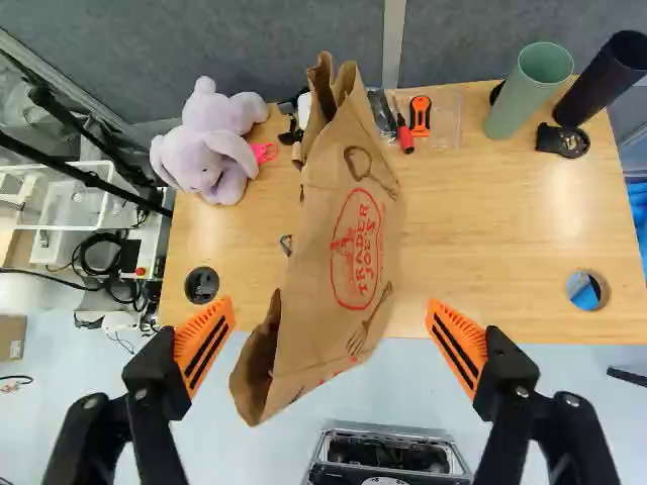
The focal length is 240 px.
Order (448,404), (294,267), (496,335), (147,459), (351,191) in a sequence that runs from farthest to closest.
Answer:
(448,404)
(351,191)
(294,267)
(496,335)
(147,459)

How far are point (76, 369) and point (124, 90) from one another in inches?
66.05

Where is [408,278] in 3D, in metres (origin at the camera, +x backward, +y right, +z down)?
(-0.524, 0.166, 0.057)

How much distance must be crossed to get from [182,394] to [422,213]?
0.533 meters

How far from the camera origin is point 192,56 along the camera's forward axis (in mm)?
571

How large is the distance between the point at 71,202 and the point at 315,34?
0.927m

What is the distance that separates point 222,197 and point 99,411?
0.570m

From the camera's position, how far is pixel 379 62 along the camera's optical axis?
1.903ft

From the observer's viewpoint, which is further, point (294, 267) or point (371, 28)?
point (371, 28)

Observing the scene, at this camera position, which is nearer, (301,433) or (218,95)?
(218,95)

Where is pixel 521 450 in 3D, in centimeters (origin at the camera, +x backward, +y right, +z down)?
(-8.3, 6.7, 7.0)

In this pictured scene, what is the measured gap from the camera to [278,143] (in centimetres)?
63.9

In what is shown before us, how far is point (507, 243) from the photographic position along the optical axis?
506 millimetres

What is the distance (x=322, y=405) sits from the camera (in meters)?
1.150

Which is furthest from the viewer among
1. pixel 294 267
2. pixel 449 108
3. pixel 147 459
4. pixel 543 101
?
pixel 449 108

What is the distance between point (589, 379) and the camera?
1010mm

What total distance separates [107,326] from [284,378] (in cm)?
101.3

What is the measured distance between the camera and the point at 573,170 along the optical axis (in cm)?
51.2

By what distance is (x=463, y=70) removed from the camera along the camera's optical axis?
0.597 metres

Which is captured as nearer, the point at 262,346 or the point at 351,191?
the point at 262,346

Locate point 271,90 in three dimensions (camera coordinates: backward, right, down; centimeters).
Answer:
(-66.6, -17.0, -45.0)

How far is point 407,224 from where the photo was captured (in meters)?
0.546

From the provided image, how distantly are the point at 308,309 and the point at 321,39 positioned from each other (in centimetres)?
60.1
